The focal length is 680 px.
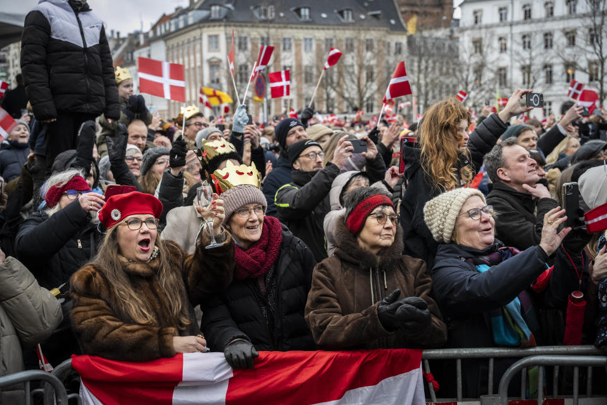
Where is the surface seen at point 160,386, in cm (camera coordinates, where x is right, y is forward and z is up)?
(-81, 386, -105)

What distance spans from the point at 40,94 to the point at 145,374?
3536 mm

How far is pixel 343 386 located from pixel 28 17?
15.1ft

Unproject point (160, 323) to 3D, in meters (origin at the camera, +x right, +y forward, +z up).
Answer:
(-0.83, 3.94, -0.70)

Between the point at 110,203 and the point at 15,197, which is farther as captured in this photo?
the point at 15,197

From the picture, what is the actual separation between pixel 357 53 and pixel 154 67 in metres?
53.5

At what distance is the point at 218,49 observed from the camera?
243ft

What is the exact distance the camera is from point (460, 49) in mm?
66875

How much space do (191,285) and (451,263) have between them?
159 centimetres

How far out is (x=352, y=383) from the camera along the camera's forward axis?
3.92m

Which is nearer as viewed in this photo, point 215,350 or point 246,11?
point 215,350

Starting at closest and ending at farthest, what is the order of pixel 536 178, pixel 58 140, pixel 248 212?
pixel 248 212, pixel 536 178, pixel 58 140

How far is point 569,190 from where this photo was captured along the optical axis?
146 inches

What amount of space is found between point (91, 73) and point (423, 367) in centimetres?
444

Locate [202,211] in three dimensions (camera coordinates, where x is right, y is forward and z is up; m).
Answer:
(-0.58, 3.93, -0.05)

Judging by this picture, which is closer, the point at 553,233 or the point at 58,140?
the point at 553,233

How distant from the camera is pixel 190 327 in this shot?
412cm

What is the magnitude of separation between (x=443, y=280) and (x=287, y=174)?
2529 mm

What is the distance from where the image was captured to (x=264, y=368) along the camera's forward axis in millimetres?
3908

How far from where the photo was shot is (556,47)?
205 ft

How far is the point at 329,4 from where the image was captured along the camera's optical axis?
7688 centimetres

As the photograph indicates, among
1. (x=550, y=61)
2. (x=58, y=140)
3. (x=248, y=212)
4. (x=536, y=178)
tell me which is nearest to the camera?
(x=248, y=212)

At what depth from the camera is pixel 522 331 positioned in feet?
12.8
